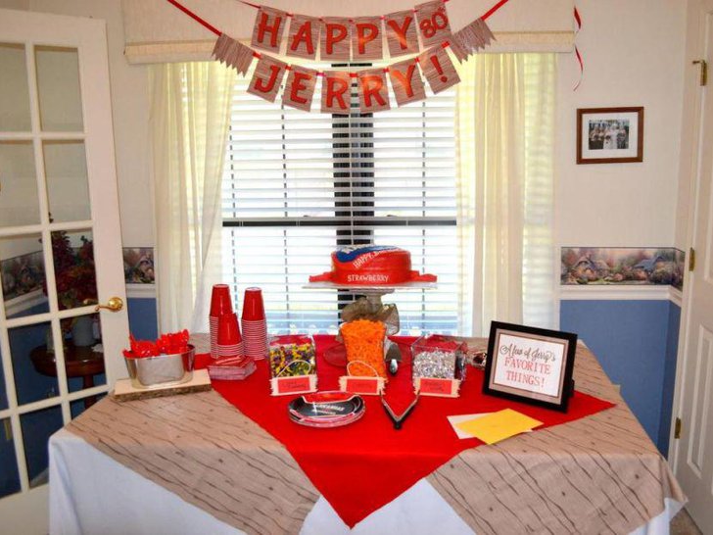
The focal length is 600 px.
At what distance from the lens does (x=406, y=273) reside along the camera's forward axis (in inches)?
81.2

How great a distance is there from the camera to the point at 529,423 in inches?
63.7

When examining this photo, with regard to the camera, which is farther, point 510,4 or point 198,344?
point 510,4

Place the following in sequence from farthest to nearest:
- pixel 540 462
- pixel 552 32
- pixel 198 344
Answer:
pixel 552 32, pixel 198 344, pixel 540 462

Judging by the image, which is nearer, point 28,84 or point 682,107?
point 28,84

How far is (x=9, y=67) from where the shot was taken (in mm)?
2404

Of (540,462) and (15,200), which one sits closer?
(540,462)

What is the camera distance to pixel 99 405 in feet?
5.95

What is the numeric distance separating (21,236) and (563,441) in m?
2.20

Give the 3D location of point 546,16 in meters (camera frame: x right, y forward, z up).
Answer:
(0.89, 2.79, 1.17)

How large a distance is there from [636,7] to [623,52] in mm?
209

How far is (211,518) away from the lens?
1.58 meters

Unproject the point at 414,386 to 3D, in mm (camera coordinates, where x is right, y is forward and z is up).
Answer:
(181, 1857, -369)

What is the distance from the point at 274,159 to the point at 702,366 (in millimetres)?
2265

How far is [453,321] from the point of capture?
3.31 meters

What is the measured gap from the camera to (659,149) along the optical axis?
2.91 metres

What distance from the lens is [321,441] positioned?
1567 millimetres

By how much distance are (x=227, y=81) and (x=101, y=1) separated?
79 cm

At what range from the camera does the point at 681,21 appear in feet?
9.25

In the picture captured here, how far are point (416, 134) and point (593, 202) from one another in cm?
96

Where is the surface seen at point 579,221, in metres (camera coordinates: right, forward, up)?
(1.12, 3.01, 0.23)

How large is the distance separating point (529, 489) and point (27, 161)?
2247 millimetres

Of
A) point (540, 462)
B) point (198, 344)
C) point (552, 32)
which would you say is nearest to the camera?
point (540, 462)
